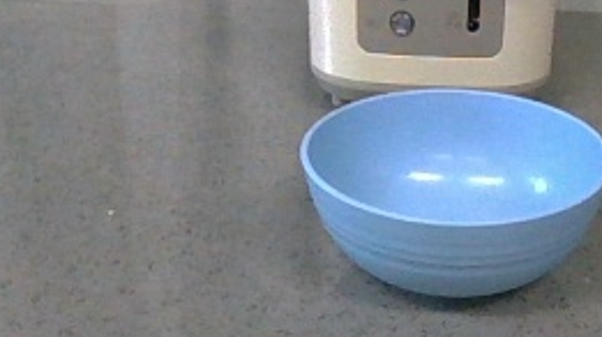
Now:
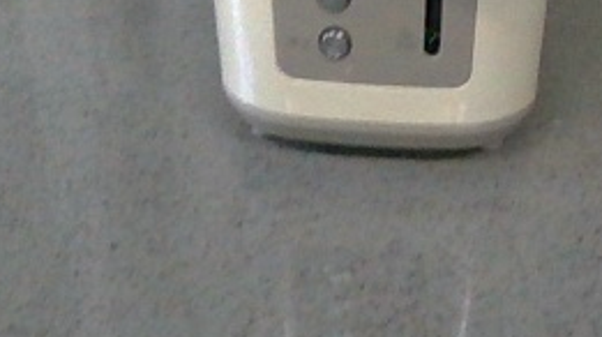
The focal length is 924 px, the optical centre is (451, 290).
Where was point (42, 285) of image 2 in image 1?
[185, 198]
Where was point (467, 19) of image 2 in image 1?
[498, 4]
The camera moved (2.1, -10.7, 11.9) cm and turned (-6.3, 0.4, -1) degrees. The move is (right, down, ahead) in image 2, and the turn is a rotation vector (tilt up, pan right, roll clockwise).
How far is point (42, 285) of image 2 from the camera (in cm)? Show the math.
In image 1: (185, 198)
Lens distortion: small
With the camera's turn undone = (185, 198) rotated by (6.3, -0.4, 1) degrees = (176, 89)
Shift in y = 89 − 285 = -196 px
Pixels from centre = 89 − 290 = -201 px
Depth = (focal length × move down − pixels from centre × move ahead) / shift = (924 × (-10.7) − (-201) × 11.9) / (-196) = (-9886.8 − (-2391.9)) / (-196) = -7494.9 / (-196) = 38.2 cm
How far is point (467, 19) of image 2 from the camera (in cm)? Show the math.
In image 1: (498, 4)
Lens distortion: small
With the camera's turn undone = (498, 4) rotated by (6.3, -0.4, 1) degrees = (499, -111)
Shift in y = -111 − 19 = -130 px
Pixels from centre = -111 − 290 = -401 px
Depth = (focal length × move down − pixels from centre × move ahead) / shift = (924 × (-10.7) − (-401) × 11.9) / (-130) = (-9886.8 − (-4771.9)) / (-130) = -5114.9 / (-130) = 39.3 cm
